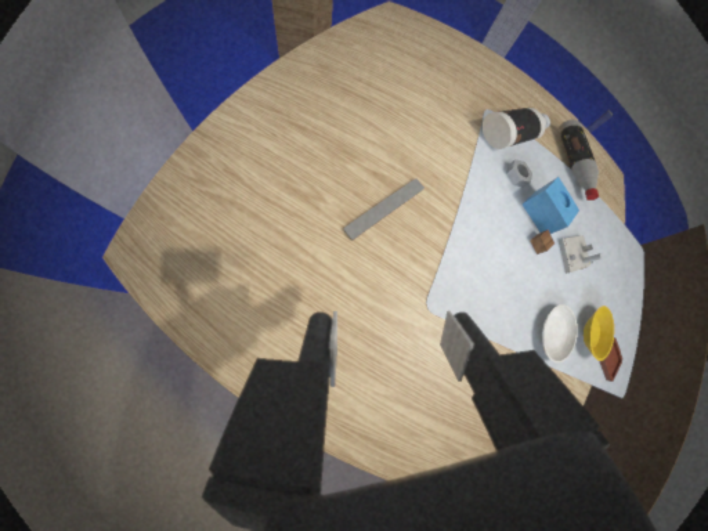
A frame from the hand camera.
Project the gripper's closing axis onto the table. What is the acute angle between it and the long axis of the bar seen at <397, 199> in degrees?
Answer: 39
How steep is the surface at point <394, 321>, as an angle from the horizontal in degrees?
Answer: 0
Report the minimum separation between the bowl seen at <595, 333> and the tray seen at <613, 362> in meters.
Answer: 0.024
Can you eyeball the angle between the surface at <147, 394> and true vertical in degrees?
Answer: 0
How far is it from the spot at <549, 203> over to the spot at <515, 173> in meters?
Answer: 0.074
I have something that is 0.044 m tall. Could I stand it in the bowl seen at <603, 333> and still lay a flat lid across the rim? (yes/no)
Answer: No.
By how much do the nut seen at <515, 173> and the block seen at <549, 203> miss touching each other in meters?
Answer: 0.019
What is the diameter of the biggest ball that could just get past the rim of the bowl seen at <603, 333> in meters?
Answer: 0.087
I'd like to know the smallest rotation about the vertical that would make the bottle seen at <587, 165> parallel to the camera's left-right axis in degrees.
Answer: 86
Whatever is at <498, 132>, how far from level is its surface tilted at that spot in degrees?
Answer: 90
